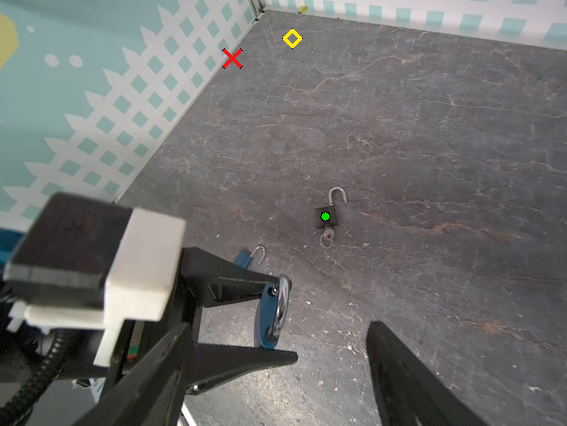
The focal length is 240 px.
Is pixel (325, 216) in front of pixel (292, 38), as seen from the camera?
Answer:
yes
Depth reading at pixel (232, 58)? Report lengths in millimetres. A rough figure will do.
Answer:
Pixel (232, 58) lies at roughly 607 millimetres from the camera.
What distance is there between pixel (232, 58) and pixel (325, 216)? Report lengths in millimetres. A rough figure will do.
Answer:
The real-world distance between pixel (232, 58) and pixel (325, 216) is approximately 493 millimetres.
